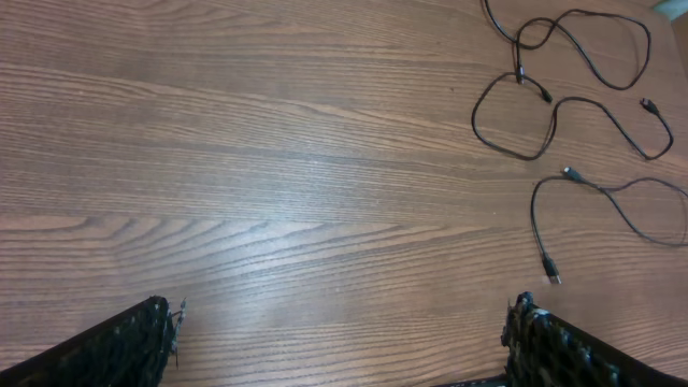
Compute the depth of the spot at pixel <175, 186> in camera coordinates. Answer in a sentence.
In this image, the depth of the spot at pixel <175, 186> is roughly 39.2 cm.
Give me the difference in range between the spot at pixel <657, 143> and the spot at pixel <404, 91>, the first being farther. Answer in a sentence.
The depth of the spot at pixel <657, 143> exceeds that of the spot at pixel <404, 91> by 18.6 cm.
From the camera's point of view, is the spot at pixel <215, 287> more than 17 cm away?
yes
